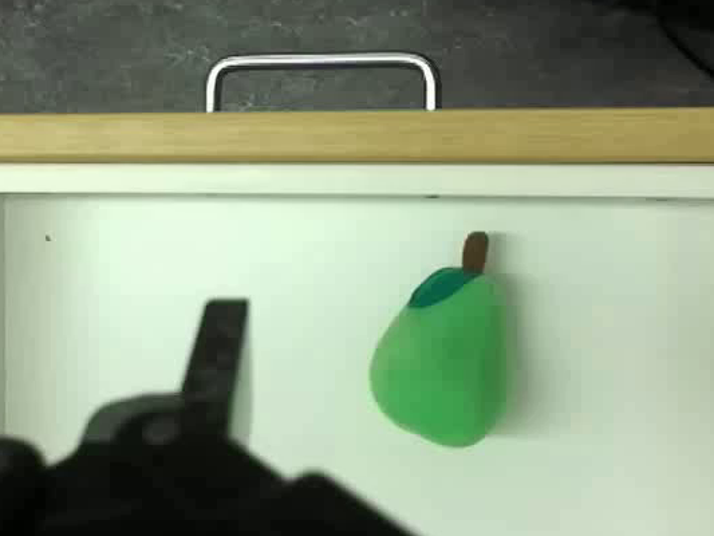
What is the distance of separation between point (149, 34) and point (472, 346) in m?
0.96

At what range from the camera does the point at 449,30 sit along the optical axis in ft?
3.84

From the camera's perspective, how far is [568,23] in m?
1.15

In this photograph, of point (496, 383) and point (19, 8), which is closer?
point (496, 383)

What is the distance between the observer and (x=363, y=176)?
39.7 cm

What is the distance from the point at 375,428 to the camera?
1.656ft

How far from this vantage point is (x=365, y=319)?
1.638ft

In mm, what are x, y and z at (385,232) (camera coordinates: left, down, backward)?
(-14, -18, -493)

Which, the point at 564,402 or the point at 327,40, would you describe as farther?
the point at 327,40

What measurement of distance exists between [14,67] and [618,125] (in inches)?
43.33

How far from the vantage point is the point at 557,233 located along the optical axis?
0.48 m

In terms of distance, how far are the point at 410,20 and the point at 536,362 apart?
2.530 ft

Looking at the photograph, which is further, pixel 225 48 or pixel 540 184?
pixel 225 48

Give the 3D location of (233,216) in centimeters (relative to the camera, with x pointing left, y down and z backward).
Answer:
(6.4, -2.7, -50.6)

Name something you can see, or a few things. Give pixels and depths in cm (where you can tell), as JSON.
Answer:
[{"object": "handle", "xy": [322, 60]}, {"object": "pear", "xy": [445, 363], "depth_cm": 39.9}]

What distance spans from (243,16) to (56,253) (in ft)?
2.50

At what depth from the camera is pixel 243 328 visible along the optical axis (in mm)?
145

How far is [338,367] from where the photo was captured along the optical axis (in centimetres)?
50.4
